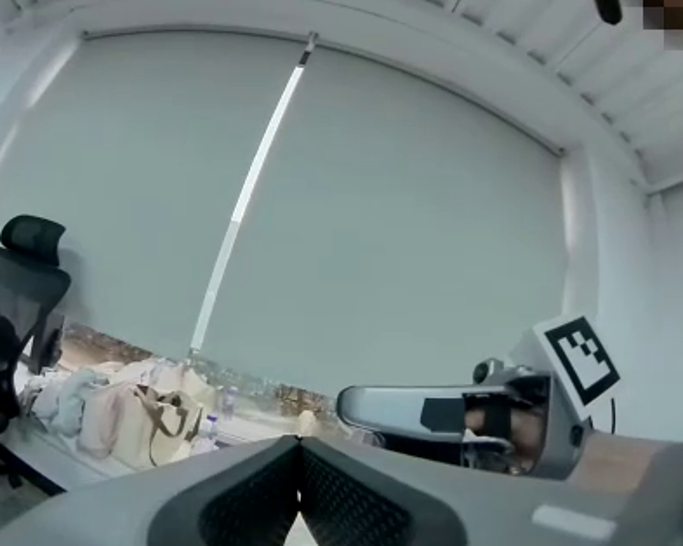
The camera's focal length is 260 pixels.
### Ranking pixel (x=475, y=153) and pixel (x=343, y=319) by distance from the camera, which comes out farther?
Pixel (x=475, y=153), by depth.

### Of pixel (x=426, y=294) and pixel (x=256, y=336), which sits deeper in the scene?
pixel (x=426, y=294)

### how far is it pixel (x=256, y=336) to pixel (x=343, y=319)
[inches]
About 13.6 inches apart.

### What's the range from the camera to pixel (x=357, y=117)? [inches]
Pixel (x=357, y=117) sits about 49.0 inches away.

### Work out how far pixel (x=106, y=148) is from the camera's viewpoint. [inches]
Close to 37.3 inches.

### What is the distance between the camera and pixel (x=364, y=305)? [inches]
41.4 inches, roughly.

